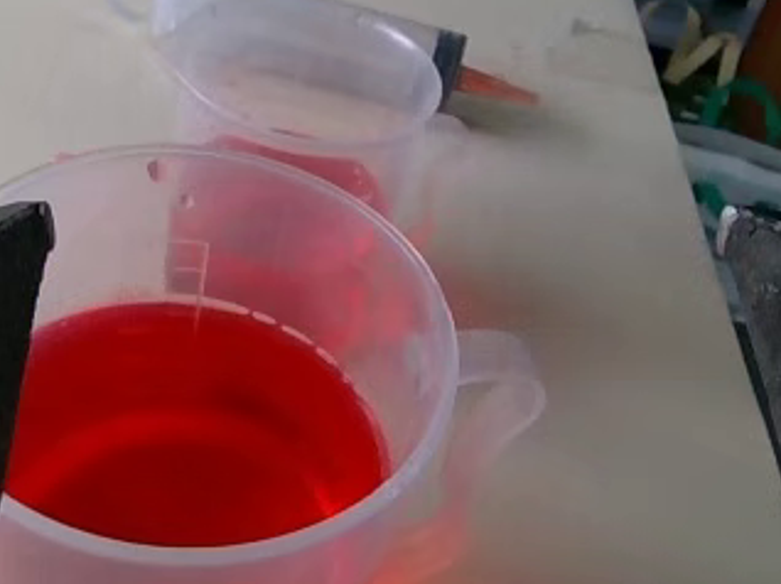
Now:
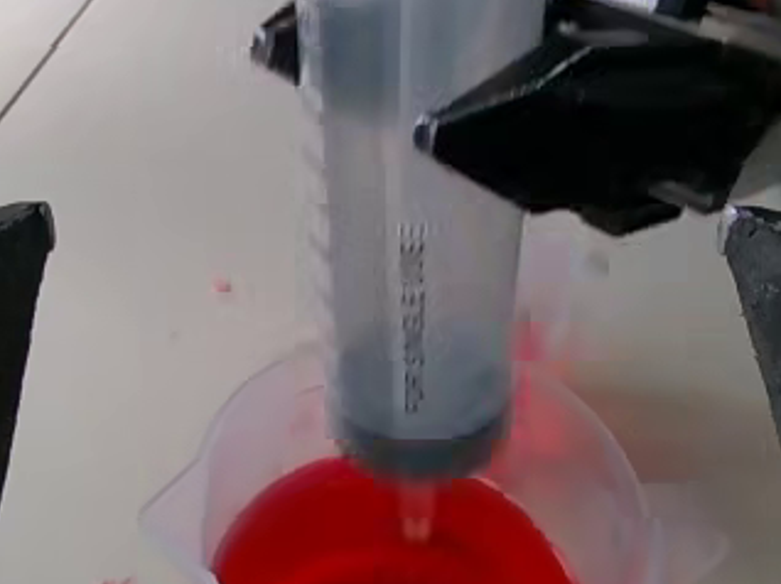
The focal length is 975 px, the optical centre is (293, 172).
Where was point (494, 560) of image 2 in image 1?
[301, 421]
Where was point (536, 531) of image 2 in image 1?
[345, 386]
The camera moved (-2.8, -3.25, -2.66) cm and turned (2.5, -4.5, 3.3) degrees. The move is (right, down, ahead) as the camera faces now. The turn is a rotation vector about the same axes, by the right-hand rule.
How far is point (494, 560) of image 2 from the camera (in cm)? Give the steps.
Match in image 1: (301, 421)
Lens distortion: small
Corrected for the turn = (301, 421) rotated by (-2.5, 4.5, -3.3) degrees = (394, 465)
Shift in x = 394 - 494 = -100 px
Pixels from centre = 394 - 293 = 101 px
Depth = (focal length * move right - pixels from centre * move ahead) / shift = (975 * (-2.8) - 101 * (-2.66)) / (-100) = (-2730 - (-268.66)) / (-100) = -2461.34 / (-100) = 24.6 cm
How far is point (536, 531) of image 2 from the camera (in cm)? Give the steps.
Match in image 1: (345, 386)
Lens distortion: small
Corrected for the turn = (345, 386) rotated by (-2.5, 4.5, -3.3) degrees = (437, 427)
Shift in y = 427 - 531 = -104 px
Pixels from centre = 427 - 172 = 255 px
Depth = (focal length * move down - pixels from centre * move ahead) / shift = (975 * (-3.25) - 255 * (-2.66)) / (-104) = (-3168.75 - (-678.3)) / (-104) = -2490.45 / (-104) = 23.9 cm
